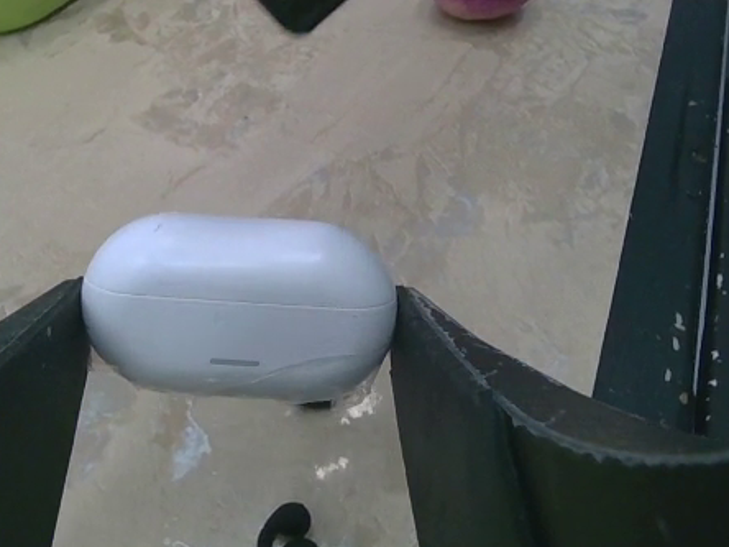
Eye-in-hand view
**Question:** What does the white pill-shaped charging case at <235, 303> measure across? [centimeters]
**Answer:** 3.7

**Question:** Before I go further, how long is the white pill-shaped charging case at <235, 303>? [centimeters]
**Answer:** 6.6

